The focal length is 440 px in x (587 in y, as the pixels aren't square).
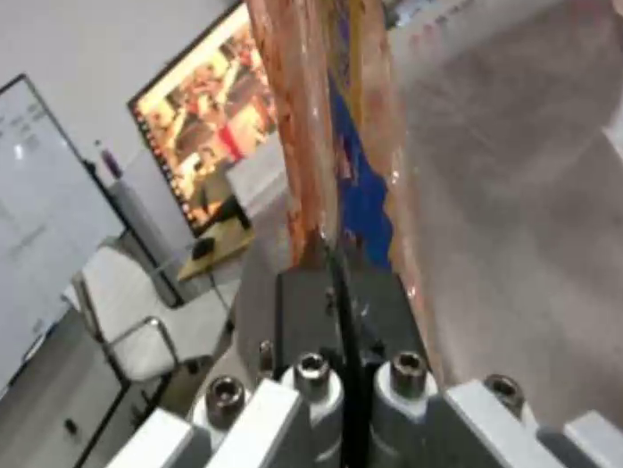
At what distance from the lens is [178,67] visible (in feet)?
4.270

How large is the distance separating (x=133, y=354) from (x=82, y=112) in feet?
5.653

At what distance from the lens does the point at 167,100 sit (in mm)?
1306

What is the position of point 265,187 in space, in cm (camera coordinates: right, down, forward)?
(-3.5, -2.7, 33.0)

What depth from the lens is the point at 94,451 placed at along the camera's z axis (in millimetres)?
2579

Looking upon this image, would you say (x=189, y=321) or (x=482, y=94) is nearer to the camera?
(x=482, y=94)

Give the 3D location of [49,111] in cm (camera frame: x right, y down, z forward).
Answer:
(-178.6, -62.9, 288.7)

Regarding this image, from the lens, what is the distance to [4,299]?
2.327 metres

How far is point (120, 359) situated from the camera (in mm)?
2063

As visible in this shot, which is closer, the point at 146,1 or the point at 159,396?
the point at 159,396

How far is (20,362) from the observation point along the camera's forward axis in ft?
7.472

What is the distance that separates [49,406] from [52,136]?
1.337 meters

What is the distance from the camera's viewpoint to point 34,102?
2.819m

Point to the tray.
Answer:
[310,89]

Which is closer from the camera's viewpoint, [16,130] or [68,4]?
[16,130]

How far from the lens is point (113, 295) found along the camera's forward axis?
90.18 inches

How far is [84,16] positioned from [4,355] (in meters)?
2.057

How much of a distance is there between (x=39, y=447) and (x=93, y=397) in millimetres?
385
